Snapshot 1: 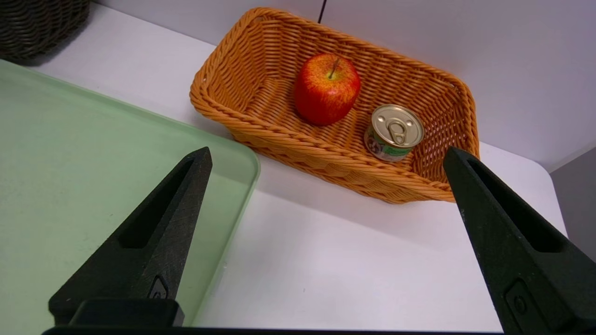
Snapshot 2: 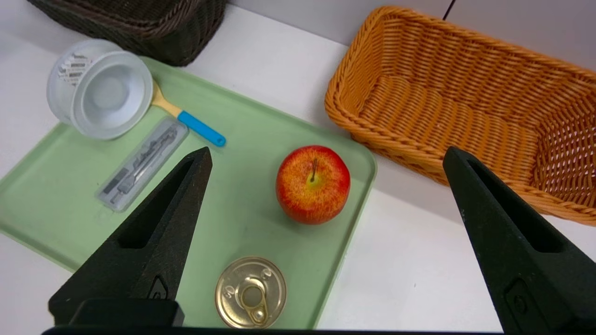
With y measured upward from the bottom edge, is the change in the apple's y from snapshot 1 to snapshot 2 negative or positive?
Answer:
negative
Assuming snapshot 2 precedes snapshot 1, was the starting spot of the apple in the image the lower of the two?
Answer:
yes
